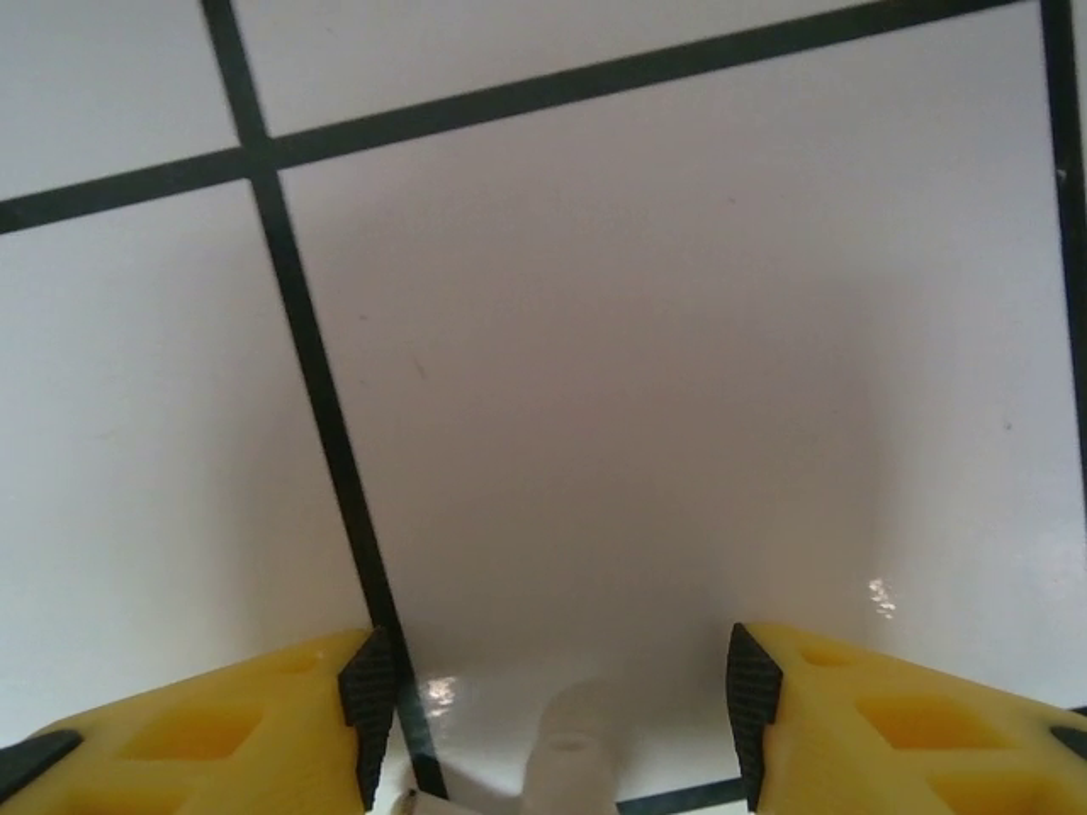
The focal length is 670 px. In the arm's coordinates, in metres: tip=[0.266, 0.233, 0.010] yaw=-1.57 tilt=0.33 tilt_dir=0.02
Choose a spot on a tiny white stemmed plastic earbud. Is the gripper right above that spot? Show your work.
Tiny white stemmed plastic earbud: pixel (568, 759)
Where the gripper would land: (557, 656)
Error right in the image ≈ 0.001 m
Error up in the image ≈ -0.015 m
Image right, in the arm's axes = (cos(yaw), sin(yaw)) = (cos(-1.57), sin(-1.57)) = (0.001, -1.000)
Image up, in the arm's axes = (-sin(yaw), cos(yaw)) = (1.000, 0.001)
Move = error right × image right + error up × image up = 0.001 × (0.001, -1.000) + (-0.015) × (1.000, 0.001) = (-0.015, -0.001) m
Goal = tip + move = (0.266, 0.233) + (-0.015, -0.001) = (0.251, 0.232) m
Distance to move = √((-0.015)² + (-0.001)²) = 0.015 m
Lined up (within 0.02 m)? 0.015 < 0.02, so yes
